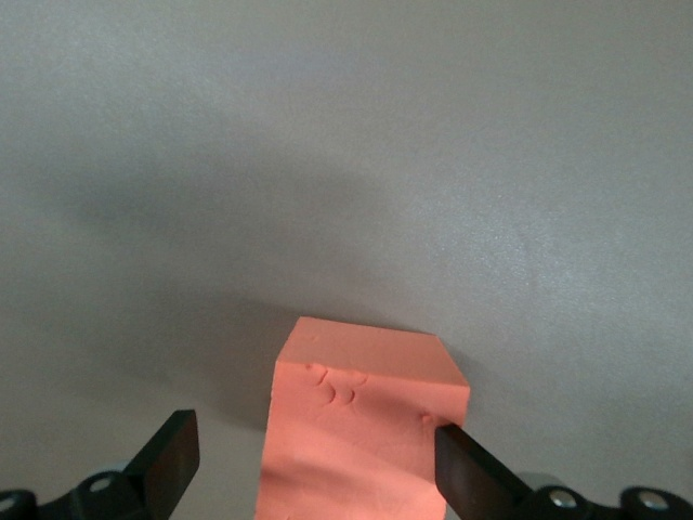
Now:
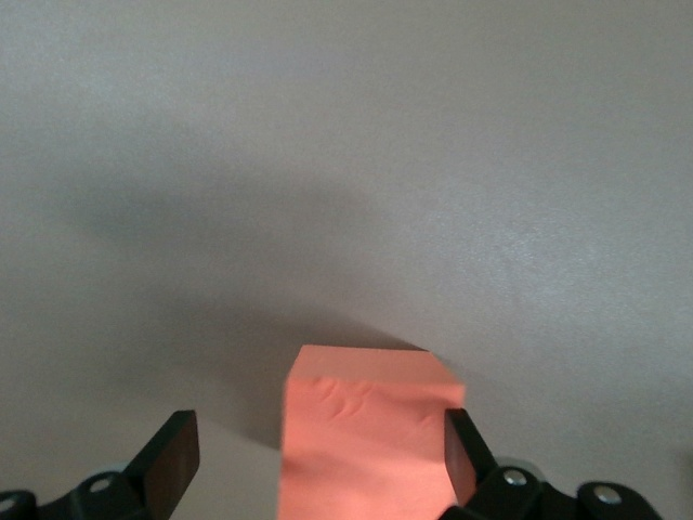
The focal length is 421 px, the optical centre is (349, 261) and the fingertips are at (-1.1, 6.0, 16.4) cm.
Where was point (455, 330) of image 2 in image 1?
[465, 313]
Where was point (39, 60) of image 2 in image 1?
out of view
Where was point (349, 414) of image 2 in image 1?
[339, 408]
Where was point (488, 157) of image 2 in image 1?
[513, 125]
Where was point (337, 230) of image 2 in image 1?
[344, 206]
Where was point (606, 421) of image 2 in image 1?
[621, 419]
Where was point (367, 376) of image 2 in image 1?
[364, 365]
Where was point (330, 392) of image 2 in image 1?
[321, 381]
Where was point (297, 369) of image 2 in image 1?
[289, 350]
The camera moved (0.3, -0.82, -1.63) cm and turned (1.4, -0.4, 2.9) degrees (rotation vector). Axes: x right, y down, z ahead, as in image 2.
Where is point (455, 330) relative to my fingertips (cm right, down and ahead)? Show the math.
Match in image 1: (465, 313)
Lens distortion: small
With the camera's turn undone = (465, 313) rotated by (-1.4, 0.4, -2.9) degrees = (471, 318)
Disparity in x = 471 - 455 = 16 px
Pixels from centre = 471 - 349 = 122 px
Depth = (focal length * move right - pixels from centre * move ahead) / disparity = (421 * 0.3 - 122 * (-1.63)) / 16 = (126.3 - (-198.86)) / 16 = 325.16 / 16 = 20.3 cm
Right of the camera = (x - centre x) * depth / focal length = (455 - 349) * 20.3 / 421 = 5.1 cm
Down from the camera = (y - centre y) * depth / focal length = (330 - 261) * 20.3 / 421 = 3.3 cm
From the fingertips = (right, down, depth) - fingertips = (5.1, 3.3, 20.3) - (-1.1, 6.0, 16.4) = (6.2, -2.7, 3.9) cm
Between the fingers? no
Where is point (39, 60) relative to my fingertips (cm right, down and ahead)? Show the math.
Match in image 1: out of view, so can't triangulate
Estimated depth: about 19.3 cm
Right of the camera: about -14.4 cm
Down from the camera: about -9.4 cm
From the fingertips = (right, down, depth) - fingertips = (-14.4, -9.4, 19.3) - (-1.1, 6.0, 16.4) = (-13.3, -15.4, 2.9) cm
Between the fingers? no
